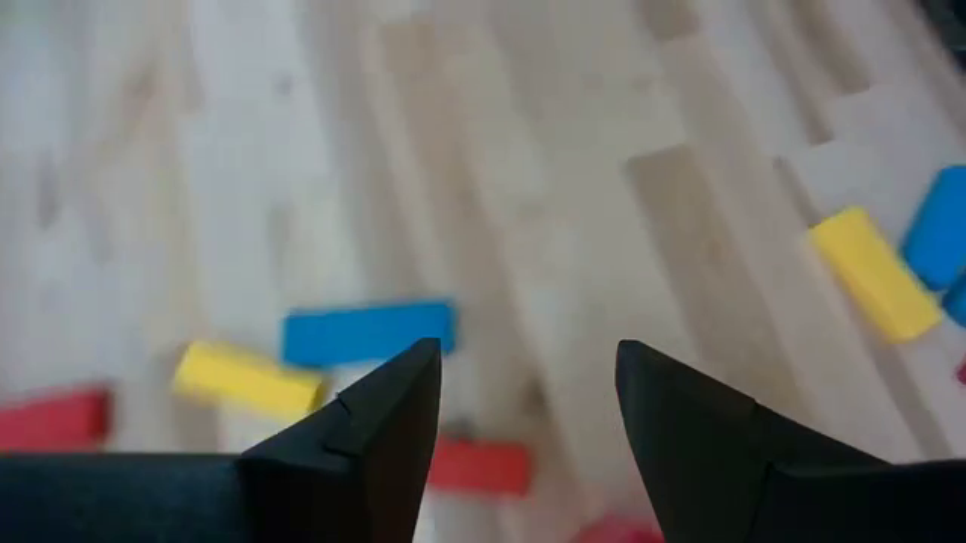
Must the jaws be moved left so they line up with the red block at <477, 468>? Yes.
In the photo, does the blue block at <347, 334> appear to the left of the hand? Yes.
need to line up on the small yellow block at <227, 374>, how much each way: 14.7 cm to the left and 8.0 cm down should do it.
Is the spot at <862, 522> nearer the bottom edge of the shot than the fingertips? Yes.
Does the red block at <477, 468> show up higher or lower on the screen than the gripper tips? The red block at <477, 468> is lower in the image.
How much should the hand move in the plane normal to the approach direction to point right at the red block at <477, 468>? To center the red block at <477, 468> on the tool axis, the gripper moves 1.5 cm to the left and 11.8 cm down.
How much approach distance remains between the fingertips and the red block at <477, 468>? That'd be 9.9 cm.
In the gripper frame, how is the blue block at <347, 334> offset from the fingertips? In the end effector's own frame, reaching the blue block at <347, 334> takes a move of 8.5 cm to the left, 6.2 cm down and 13.7 cm forward.
